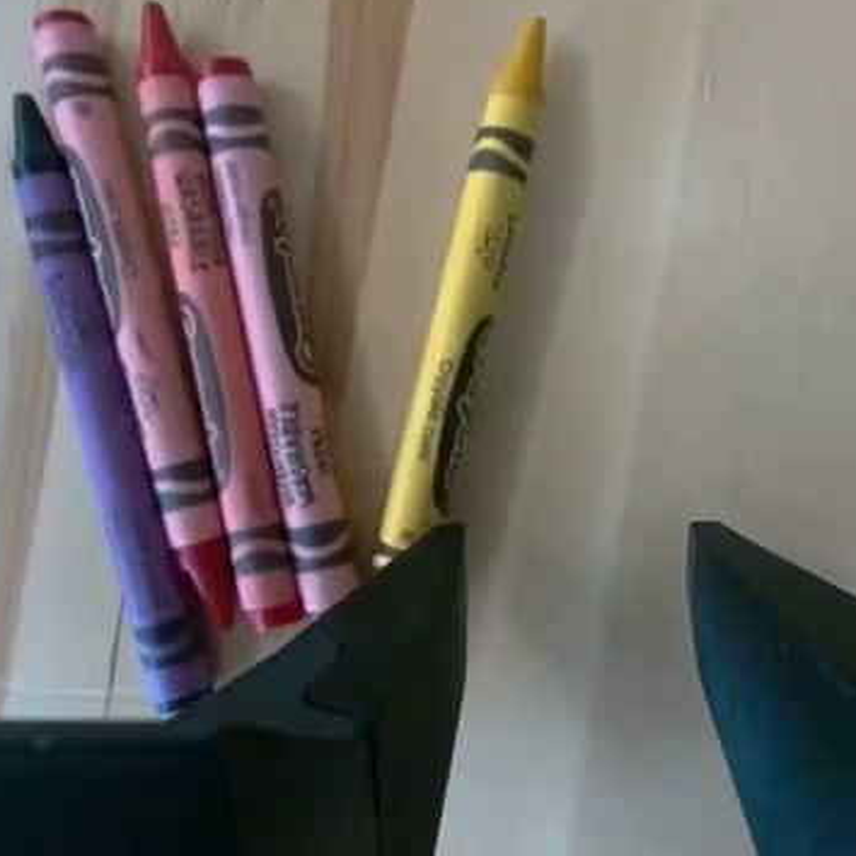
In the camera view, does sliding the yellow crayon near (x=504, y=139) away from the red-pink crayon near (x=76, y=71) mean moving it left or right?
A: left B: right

B

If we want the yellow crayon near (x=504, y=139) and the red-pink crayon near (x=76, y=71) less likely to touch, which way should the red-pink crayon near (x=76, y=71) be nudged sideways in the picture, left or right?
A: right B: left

B

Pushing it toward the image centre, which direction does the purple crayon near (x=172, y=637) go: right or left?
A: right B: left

A

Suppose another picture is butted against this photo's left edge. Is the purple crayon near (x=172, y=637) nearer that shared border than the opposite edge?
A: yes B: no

A

